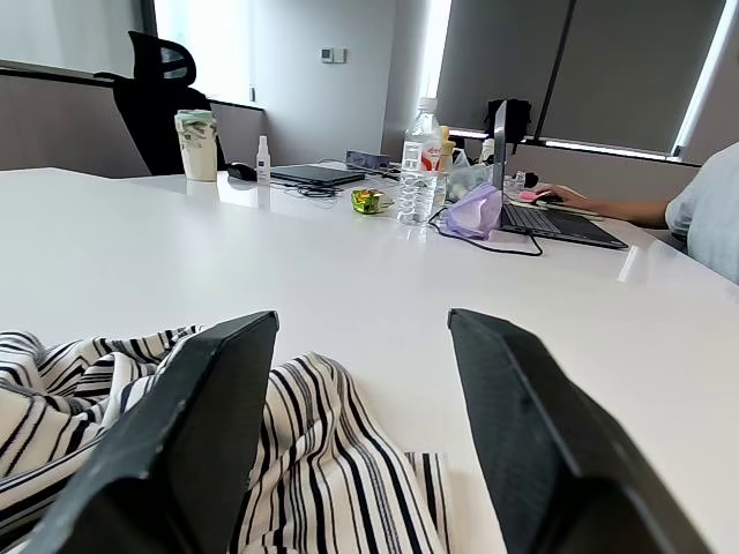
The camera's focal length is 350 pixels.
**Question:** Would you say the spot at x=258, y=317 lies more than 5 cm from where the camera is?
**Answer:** yes

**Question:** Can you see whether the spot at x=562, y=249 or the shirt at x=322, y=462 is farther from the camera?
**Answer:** The spot at x=562, y=249, by depth.

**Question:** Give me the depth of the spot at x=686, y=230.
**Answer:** About 90.3 cm from the camera.

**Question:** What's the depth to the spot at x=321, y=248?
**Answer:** Approximately 50.6 cm.

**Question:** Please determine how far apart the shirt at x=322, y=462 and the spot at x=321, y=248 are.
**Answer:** Roughly 36.7 cm in a straight line.

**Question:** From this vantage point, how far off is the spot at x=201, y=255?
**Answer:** I'd estimate 43.1 cm.

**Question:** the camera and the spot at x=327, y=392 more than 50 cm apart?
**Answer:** no

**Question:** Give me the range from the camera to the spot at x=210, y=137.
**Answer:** That's 82.5 cm.

